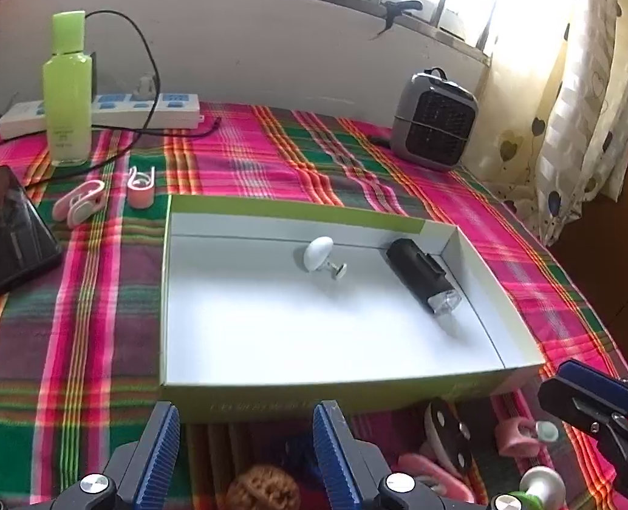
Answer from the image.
Give me the depth of the surface at (266, 470).
13.1 cm
Work out how far the surface at (425, 339) is from the camera's viewpoint.
24.8 cm
Which of the surface at (112, 482) or the surface at (17, 176) is the shorter distance from the camera?
the surface at (112, 482)
Give me the range from the camera to the surface at (286, 266).
26.2 cm
Which is at a greater distance from the camera, the surface at (403, 83) or the surface at (419, 475)?
the surface at (403, 83)
How far apart, point to point, are the surface at (403, 83) and the surface at (286, 266)?
59.4 cm
